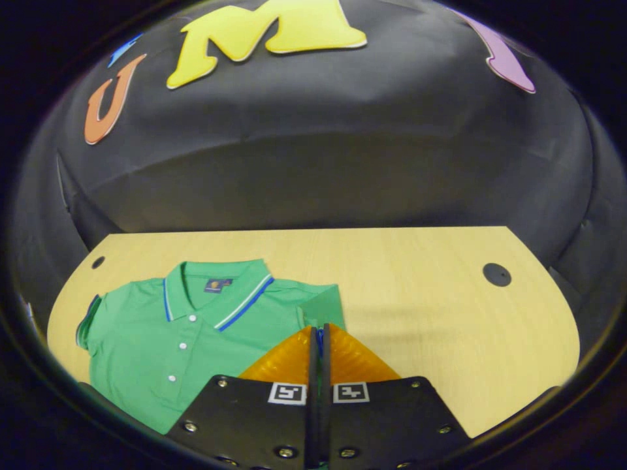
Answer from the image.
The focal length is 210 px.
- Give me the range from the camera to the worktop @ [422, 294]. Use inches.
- About 9.1 in.
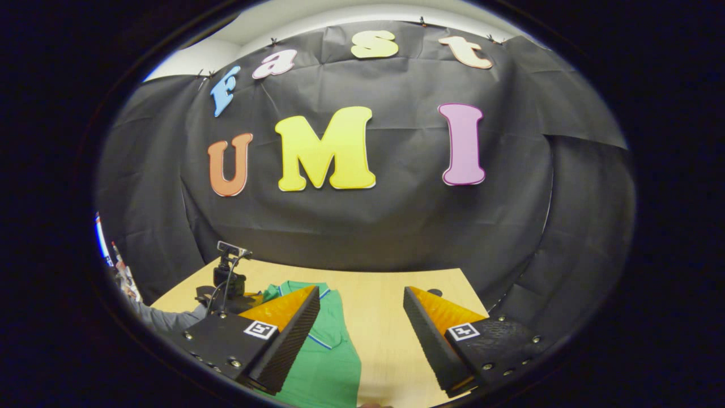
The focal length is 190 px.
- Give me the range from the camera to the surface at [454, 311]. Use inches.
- About 3.6 in.
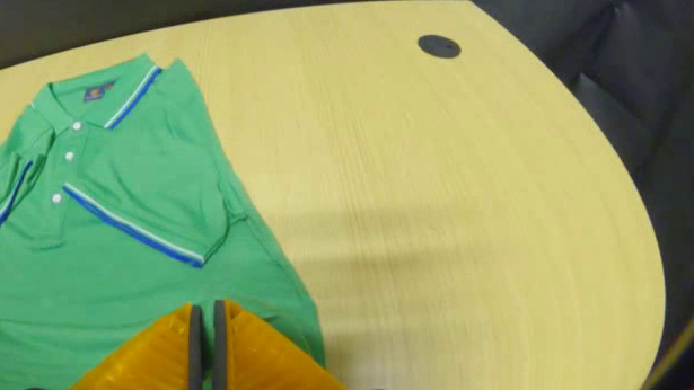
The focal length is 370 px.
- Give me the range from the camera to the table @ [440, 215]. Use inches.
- About 10.9 in.
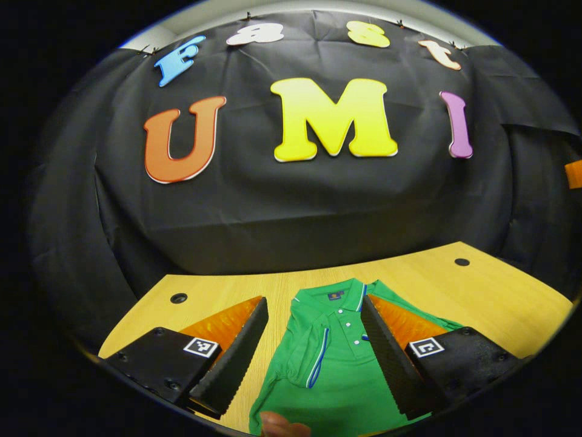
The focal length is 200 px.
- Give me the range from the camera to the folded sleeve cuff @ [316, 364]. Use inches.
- About 8.2 in.
